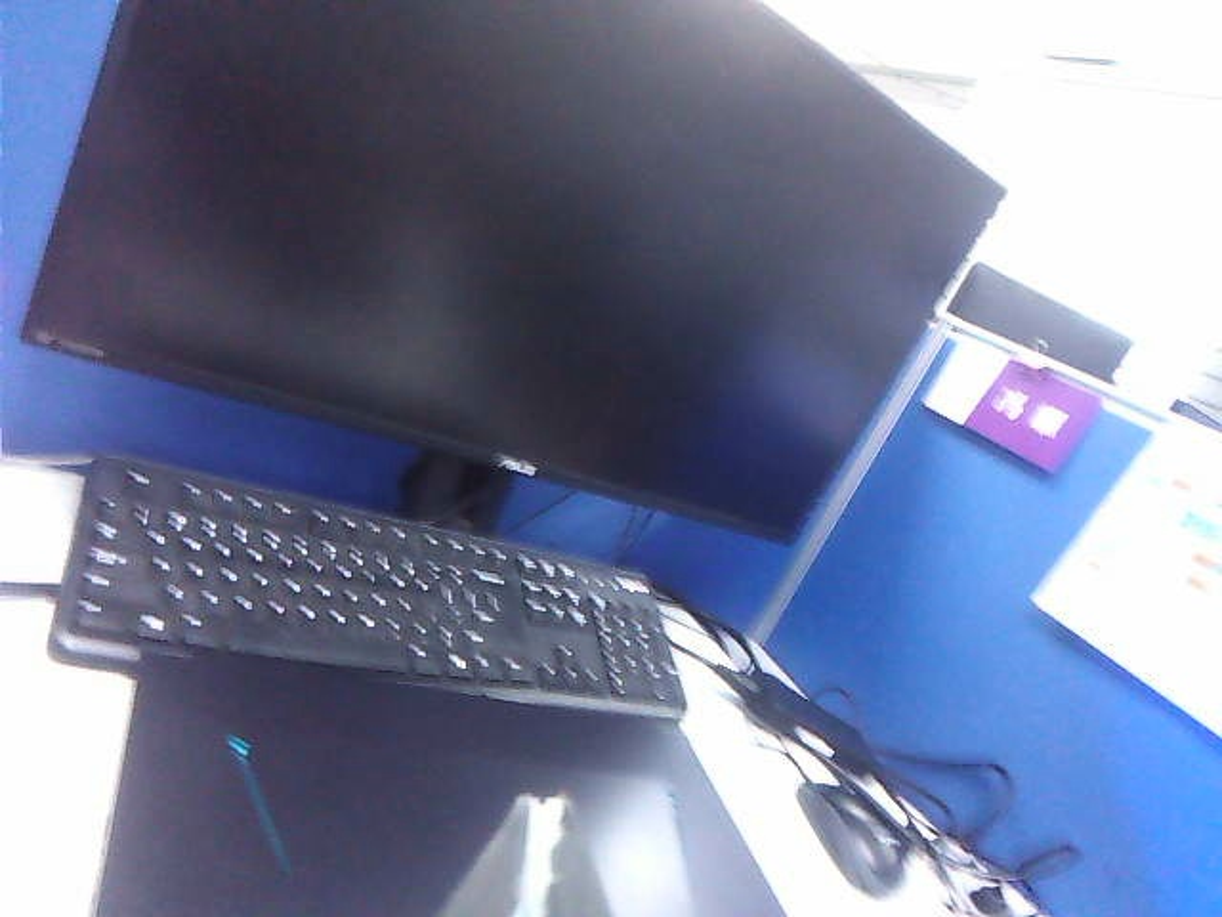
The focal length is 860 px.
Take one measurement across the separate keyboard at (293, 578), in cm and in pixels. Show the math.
Actual size: about 43.0 cm
Opposite edges: (70, 558), (657, 611)
Size in the image = sqrt((657 - 70)^2 + (611 - 558)^2) = 589 px
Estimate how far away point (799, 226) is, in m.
0.628
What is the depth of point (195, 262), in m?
0.478
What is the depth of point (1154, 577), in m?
0.733
